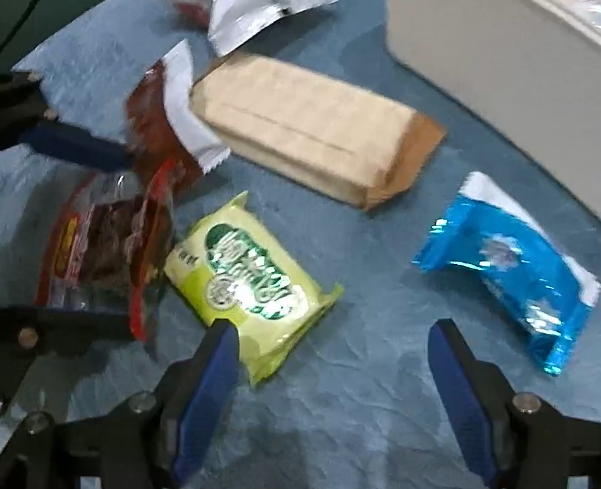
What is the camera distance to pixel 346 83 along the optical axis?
19.4 cm

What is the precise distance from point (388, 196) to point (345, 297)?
4.5 centimetres

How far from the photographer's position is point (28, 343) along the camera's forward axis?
105mm

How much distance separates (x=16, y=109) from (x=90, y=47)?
13.8 cm

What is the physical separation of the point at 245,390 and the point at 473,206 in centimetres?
11.3

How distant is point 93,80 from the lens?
21.9 cm

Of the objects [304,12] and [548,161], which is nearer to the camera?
[548,161]

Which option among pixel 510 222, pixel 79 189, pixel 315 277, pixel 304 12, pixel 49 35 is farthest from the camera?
pixel 49 35

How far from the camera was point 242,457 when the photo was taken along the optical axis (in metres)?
0.13

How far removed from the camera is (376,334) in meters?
0.14

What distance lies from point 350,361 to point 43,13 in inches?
24.70

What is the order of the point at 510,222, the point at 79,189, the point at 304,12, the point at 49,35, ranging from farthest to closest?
1. the point at 49,35
2. the point at 304,12
3. the point at 79,189
4. the point at 510,222

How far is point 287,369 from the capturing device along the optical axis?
0.460 ft

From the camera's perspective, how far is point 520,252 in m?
0.12

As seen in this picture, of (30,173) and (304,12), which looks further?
(304,12)

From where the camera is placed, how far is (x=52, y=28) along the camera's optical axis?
433mm

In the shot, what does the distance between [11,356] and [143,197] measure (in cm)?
8.0

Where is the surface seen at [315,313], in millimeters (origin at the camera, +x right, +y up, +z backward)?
(5, -24, -133)

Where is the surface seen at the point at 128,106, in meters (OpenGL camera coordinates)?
(-0.091, 0.070, -0.179)

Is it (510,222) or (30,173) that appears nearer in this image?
(510,222)

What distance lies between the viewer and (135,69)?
217 millimetres

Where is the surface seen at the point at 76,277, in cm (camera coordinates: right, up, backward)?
(-10.0, -1.5, -15.2)

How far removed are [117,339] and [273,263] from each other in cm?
7.7
